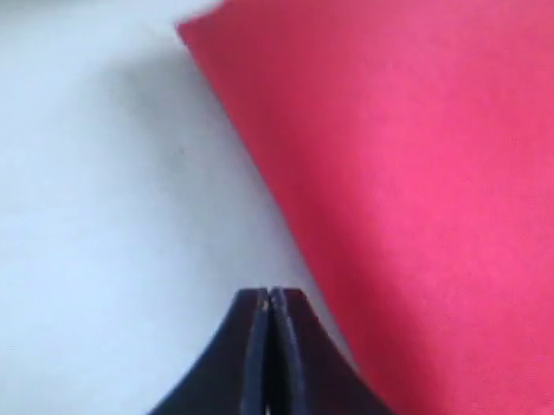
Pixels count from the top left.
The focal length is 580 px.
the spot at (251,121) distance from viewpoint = 0.172 m
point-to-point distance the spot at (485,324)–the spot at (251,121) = 0.091 m
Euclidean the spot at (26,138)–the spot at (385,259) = 0.109 m
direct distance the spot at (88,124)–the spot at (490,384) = 0.138 m
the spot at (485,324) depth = 0.174 m
